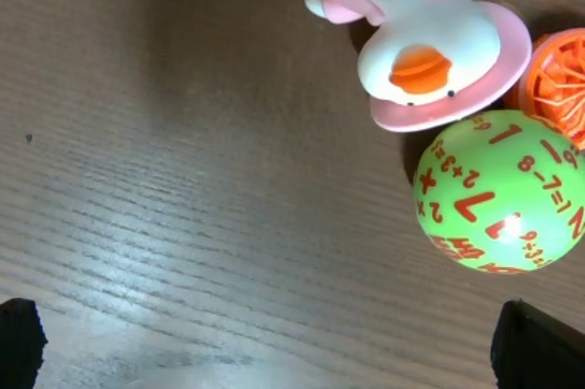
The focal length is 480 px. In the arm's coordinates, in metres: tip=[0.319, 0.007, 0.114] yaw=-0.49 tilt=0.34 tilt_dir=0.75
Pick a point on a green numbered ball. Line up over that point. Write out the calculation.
Green numbered ball: pixel (503, 193)
Where the gripper would land: (225, 195)
Gap right in the image ≈ 0.094 m
Gap up in the image ≈ 0.014 m
Image right, in the arm's axes = (cos(yaw), sin(yaw)) = (cos(-0.49), sin(-0.49)) = (0.882, -0.471)
Image up, in the arm's axes = (-sin(yaw), cos(yaw)) = (0.471, 0.882)
Move = gap right * image right + gap up * image up = 0.094 * (0.882, -0.471) + 0.014 * (0.471, 0.882) = (0.090, -0.032) m
New position = tip + move = (0.319, 0.007) + (0.090, -0.032) = (0.409, -0.025) m
Distance to move = sqrt(0.090^2 + (-0.032)^2) = 0.096 m
Lined up before the move (within 0.02 m)? 0.096 >= 0.02, so no
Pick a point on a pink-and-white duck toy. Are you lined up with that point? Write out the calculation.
Pink-and-white duck toy: pixel (410, 2)
Where the gripper would land: (225, 195)
Gap right in the image ≈ 0.063 m
Gap up in the image ≈ 0.080 m
Image right, in the arm's axes = (cos(yaw), sin(yaw)) = (cos(-0.49), sin(-0.49)) = (0.882, -0.471)
Image up, in the arm's axes = (-sin(yaw), cos(yaw)) = (0.471, 0.882)
Move = gap right * image right + gap up * image up = 0.063 * (0.882, -0.471) + 0.080 * (0.471, 0.882) = (0.093, 0.041) m
New position = tip + move = (0.319, 0.007) + (0.093, 0.041) = (0.412, 0.048) m
Distance to move = sqrt(0.093^2 + 0.041^2) = 0.102 m
Lined up (within 0.02 m)? 0.102 >= 0.02, so no
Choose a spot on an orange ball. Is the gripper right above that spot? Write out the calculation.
Orange ball: pixel (581, 84)
Where the gripper would land: (225, 195)
Gap right in the image ≈ 0.145 m
Gap up in the image ≈ 0.053 m
Image right, in the arm's axes = (cos(yaw), sin(yaw)) = (cos(-0.49), sin(-0.49)) = (0.882, -0.471)
Image up, in the arm's axes = (-sin(yaw), cos(yaw)) = (0.471, 0.882)
Move = gap right * image right + gap up * image up = 0.145 * (0.882, -0.471) + 0.053 * (0.471, 0.882) = (0.153, -0.022) m
New position = tip + move = (0.319, 0.007) + (0.153, -0.022) = (0.472, -0.015) m
Distance to move = sqrt(0.153^2 + (-0.022)^2) = 0.155 m
Lined up (within 0.02 m)? 0.155 >= 0.02, so no
